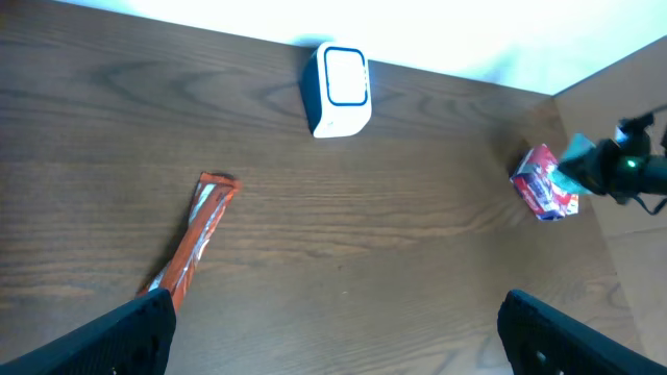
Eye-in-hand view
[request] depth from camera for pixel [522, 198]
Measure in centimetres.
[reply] 75.8 cm
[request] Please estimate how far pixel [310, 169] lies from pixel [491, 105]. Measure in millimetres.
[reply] 534 mm
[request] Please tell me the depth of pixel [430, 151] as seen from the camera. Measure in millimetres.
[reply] 655 mm
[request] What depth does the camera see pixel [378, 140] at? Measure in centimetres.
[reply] 59.7 cm
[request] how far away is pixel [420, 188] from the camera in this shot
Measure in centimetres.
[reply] 61.3 cm
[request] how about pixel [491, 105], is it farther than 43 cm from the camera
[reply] Yes
